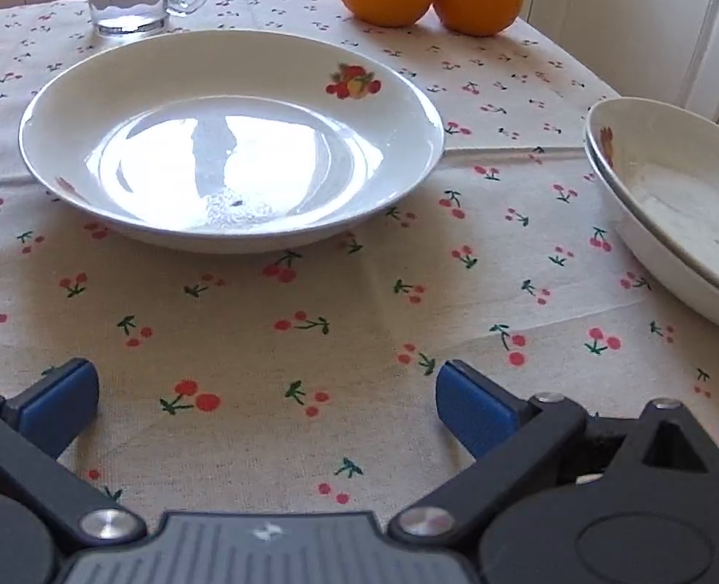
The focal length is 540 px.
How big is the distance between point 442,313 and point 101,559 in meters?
0.156

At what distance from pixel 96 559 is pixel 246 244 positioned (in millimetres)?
123

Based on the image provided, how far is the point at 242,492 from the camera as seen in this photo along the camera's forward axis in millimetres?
134

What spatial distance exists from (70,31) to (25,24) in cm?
5.6

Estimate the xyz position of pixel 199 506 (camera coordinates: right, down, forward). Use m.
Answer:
(-0.040, 0.057, 0.129)

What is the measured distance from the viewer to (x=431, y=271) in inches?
8.18

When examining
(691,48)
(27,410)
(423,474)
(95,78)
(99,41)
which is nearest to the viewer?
(27,410)

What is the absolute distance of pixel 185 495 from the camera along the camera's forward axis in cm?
13.1

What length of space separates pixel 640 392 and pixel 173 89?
260 mm

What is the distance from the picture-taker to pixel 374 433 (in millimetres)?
155

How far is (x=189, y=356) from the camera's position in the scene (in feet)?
0.538

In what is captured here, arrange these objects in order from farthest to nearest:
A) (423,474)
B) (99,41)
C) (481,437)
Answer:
(99,41)
(423,474)
(481,437)

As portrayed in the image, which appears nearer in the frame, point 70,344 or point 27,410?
point 27,410

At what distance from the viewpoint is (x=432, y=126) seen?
8.95 inches

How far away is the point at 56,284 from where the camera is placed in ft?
0.567

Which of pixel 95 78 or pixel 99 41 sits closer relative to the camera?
pixel 95 78

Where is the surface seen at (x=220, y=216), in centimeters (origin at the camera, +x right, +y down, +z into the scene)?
(-5.4, -2.9, 20.3)

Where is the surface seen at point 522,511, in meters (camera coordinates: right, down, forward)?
(0.022, 0.028, 0.064)

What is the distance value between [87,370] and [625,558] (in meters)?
0.125

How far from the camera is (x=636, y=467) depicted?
7.3cm

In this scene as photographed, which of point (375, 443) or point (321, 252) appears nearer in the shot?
point (375, 443)

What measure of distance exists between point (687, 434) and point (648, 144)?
10.24 inches

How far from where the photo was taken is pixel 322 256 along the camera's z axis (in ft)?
0.669
